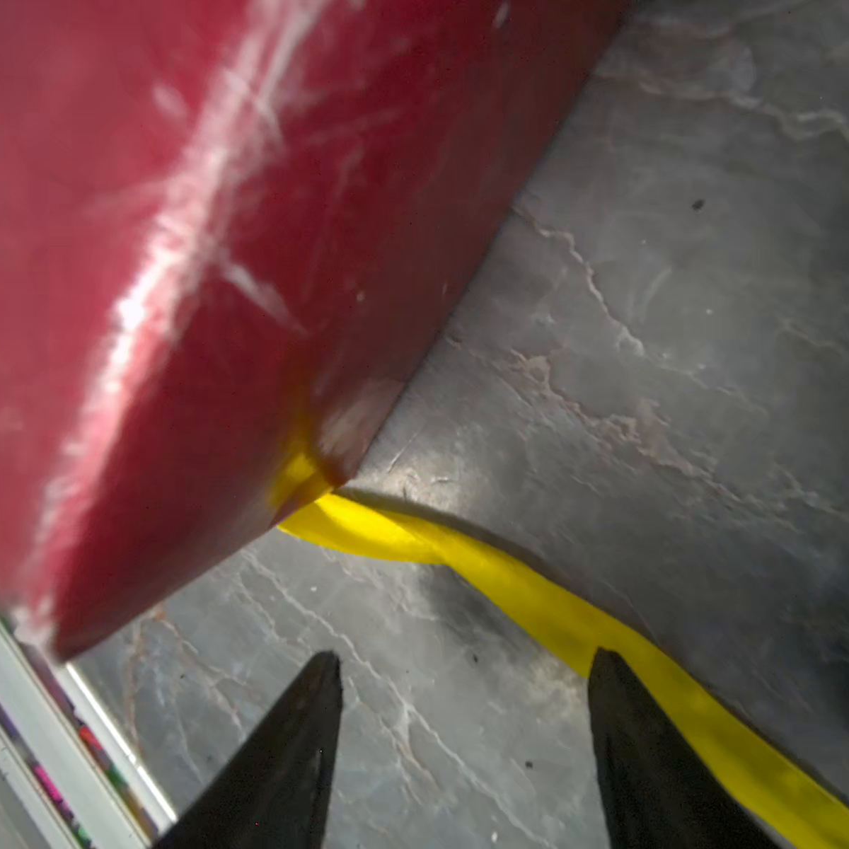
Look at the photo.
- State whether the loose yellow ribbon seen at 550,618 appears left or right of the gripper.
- Should be right.
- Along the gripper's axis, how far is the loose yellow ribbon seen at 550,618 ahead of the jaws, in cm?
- The loose yellow ribbon seen at 550,618: 1.9 cm.
